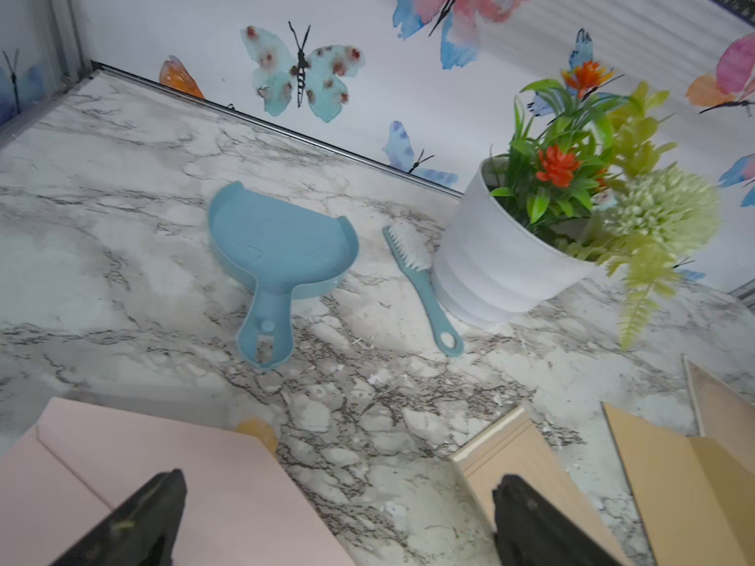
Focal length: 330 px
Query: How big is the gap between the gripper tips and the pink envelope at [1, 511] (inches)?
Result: It measures 7 inches.
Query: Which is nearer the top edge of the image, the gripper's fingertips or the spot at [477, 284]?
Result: The spot at [477, 284] is nearer the top of the image than the gripper's fingertips.
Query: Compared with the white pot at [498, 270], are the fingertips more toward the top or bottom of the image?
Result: The fingertips are closer to the bottom edge than the white pot at [498, 270].
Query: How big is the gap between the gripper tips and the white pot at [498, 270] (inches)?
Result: It measures 9 inches.
